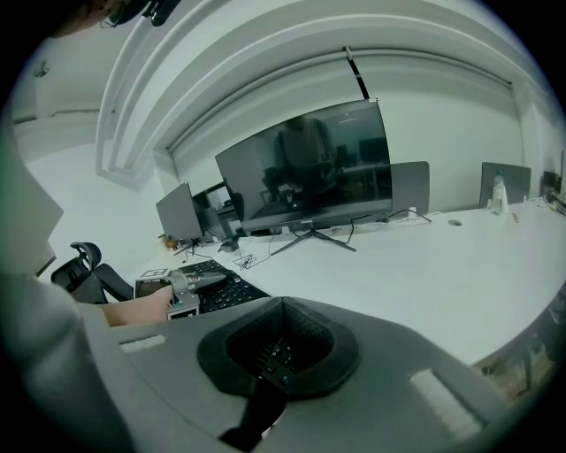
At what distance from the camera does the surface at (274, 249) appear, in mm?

626 mm, roughly.

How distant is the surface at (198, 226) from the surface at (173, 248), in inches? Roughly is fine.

Best guess: 24 in.

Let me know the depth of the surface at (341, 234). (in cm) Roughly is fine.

It's about 58 cm away.

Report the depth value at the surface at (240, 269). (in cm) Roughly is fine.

I'd say 55 cm.

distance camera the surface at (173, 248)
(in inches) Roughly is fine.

The camera is 43 in from the surface at (173, 248).

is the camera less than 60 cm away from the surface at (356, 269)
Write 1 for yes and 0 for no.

1

